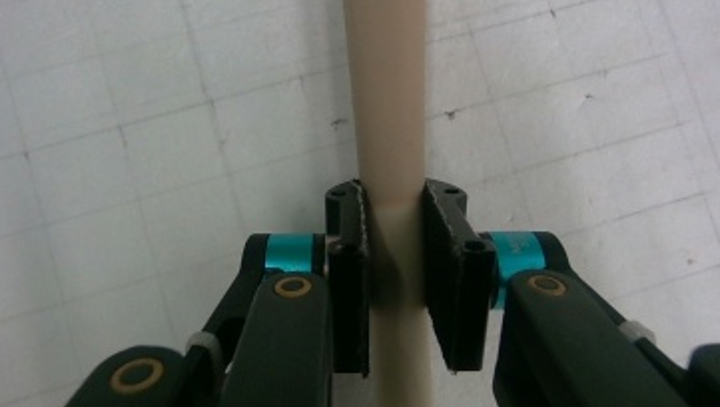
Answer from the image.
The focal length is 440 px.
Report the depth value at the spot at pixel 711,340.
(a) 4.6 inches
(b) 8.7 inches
a

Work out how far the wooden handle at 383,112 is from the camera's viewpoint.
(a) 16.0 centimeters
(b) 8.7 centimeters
b

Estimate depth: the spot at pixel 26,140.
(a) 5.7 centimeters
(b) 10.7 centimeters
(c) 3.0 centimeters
b

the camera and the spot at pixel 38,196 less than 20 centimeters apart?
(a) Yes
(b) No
a

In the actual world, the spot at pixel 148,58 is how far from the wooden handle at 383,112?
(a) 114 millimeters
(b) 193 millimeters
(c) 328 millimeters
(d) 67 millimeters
d

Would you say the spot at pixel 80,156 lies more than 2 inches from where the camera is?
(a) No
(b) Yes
b

